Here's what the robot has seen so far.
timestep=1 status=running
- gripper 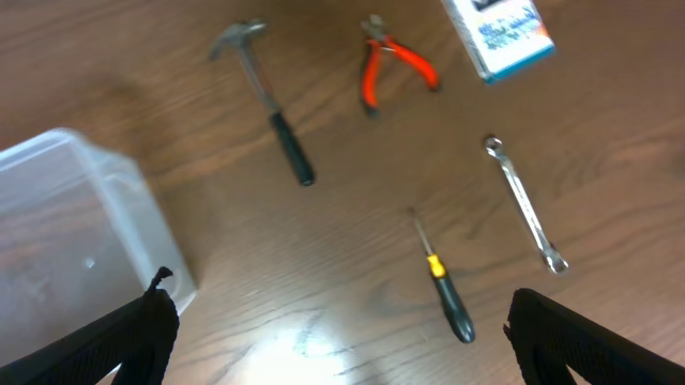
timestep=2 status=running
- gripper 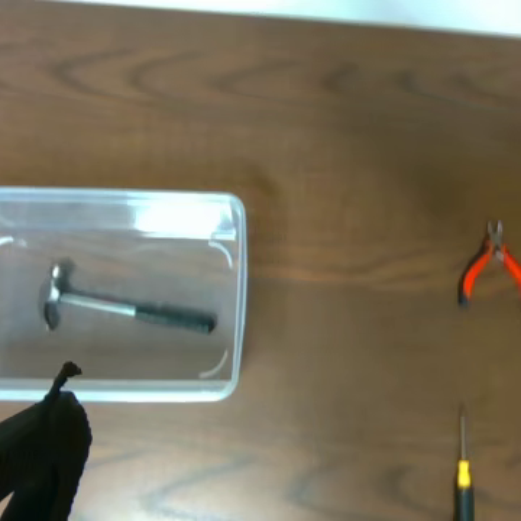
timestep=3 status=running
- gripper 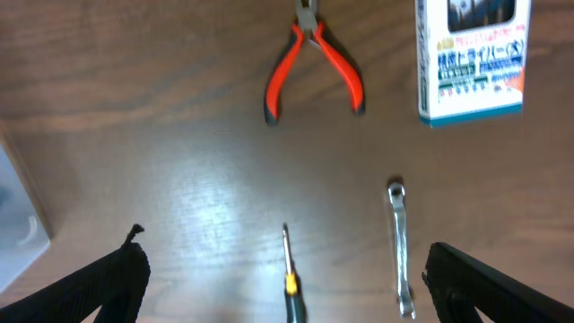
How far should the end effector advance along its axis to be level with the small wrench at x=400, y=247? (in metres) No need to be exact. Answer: 0.16
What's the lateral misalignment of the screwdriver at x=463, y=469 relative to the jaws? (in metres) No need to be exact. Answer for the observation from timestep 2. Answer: right: 0.15
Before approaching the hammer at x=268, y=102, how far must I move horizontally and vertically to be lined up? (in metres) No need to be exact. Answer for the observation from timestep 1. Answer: left: 0.08, then up: 0.00
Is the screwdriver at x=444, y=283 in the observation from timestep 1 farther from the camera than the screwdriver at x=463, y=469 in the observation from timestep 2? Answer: No
